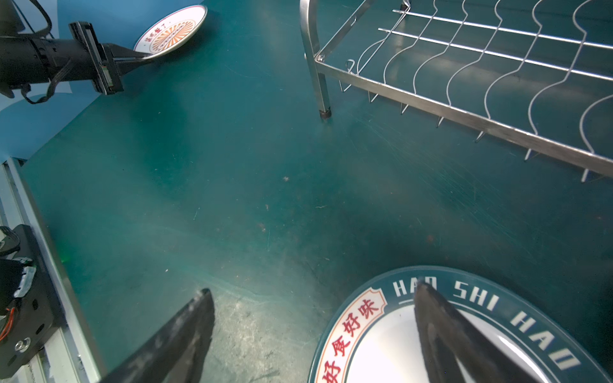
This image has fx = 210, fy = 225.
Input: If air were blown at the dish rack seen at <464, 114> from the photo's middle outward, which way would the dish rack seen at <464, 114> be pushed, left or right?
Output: right
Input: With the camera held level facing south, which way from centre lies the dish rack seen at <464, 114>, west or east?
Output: west
